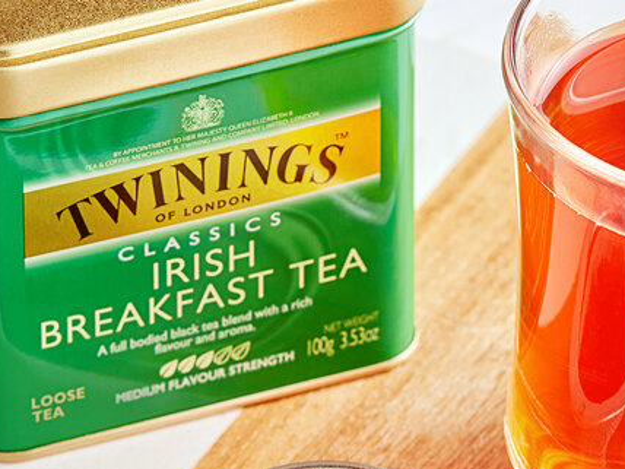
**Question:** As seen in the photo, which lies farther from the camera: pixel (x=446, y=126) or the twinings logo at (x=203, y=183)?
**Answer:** Pixel (x=446, y=126) is further.

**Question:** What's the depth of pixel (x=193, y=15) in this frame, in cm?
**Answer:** The camera is 48.3 centimetres from pixel (x=193, y=15).

